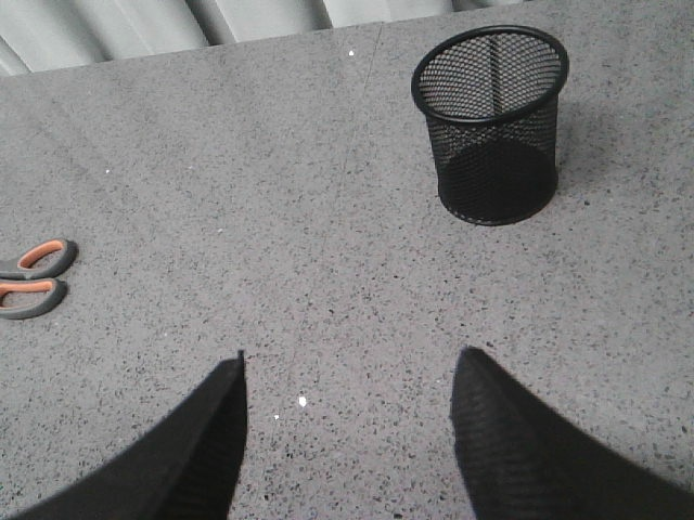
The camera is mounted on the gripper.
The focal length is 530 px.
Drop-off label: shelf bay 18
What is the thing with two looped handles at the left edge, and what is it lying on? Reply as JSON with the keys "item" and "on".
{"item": "scissors", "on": "speckled grey surface"}

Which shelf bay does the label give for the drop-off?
The label gives shelf bay 18.

the bucket at <493, 124> vs the spot at pixel <419, 122>, which is further away
The spot at pixel <419, 122>.

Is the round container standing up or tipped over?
Standing upright

Checking: how far is the spot at pixel <104, 192> from my camera right now?
About 0.506 m.

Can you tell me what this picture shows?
A black mesh cup stands on a speckled grey surface, with grey and orange scissor handles at the left edge and two dark gripper fingers reaching in from the bottom.

